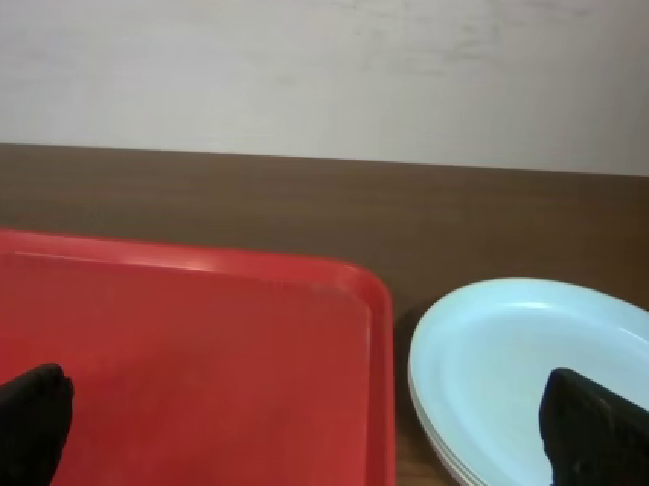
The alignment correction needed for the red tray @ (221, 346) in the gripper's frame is 57 mm to the left and 152 mm down.
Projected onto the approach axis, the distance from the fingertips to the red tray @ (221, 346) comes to 194 mm.
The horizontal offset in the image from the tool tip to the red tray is 57 mm to the left.
